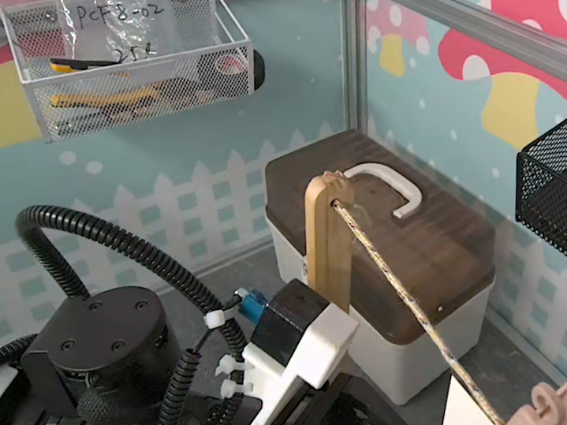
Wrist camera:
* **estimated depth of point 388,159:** 771 mm
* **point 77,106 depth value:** 676 mm
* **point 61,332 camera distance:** 342 mm
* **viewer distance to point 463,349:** 726 mm
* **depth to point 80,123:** 689 mm
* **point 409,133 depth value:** 902 mm
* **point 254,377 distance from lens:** 311 mm
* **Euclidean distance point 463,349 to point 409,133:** 361 mm
